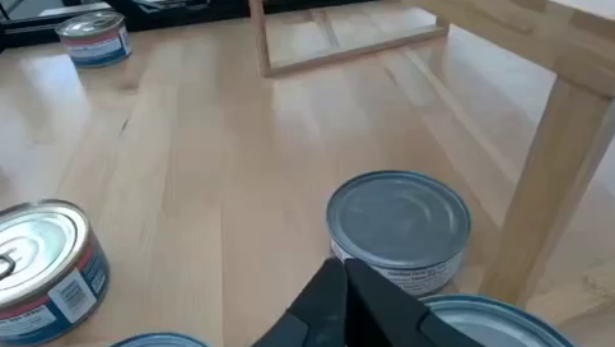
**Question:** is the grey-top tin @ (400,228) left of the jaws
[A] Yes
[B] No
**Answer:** [B] No

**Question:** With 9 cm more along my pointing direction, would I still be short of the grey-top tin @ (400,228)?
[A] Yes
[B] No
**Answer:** [A] Yes

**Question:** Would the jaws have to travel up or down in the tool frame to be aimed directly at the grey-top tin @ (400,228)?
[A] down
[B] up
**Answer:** [A] down

